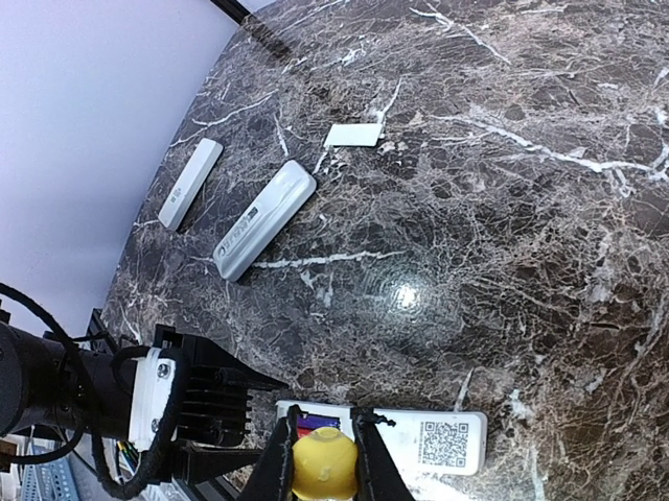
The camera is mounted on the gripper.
please estimate depth for the yellow-handled screwdriver at pixel (324, 468) Answer: roughly 6.8 cm
please estimate depth for the surface at (389, 135) Answer: roughly 29.7 cm
please estimate depth for the small white cover plate at pixel (353, 135) Answer: roughly 32.0 cm
please estimate depth for the surface at (96, 350) Answer: roughly 51.0 cm
please estimate depth for the surface at (135, 67) Answer: roughly 57.1 cm
please estimate depth for the surface at (390, 33) Answer: roughly 34.7 cm
Quick one: depth of the surface at (325, 444)? Answer: roughly 7.4 cm
